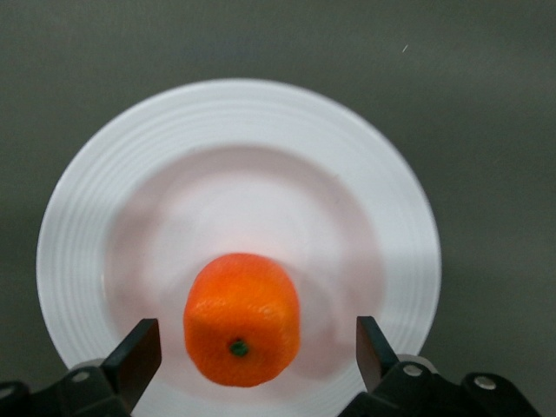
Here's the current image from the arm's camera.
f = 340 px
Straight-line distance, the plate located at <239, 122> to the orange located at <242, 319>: 9.7 cm.
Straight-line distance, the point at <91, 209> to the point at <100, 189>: 1.2 cm.
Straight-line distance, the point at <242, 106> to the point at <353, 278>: 11.5 cm.
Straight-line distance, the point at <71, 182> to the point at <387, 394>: 17.3 cm.
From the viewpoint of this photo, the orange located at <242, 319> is 15.6 cm away.
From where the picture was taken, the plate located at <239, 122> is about 17.2 cm away.
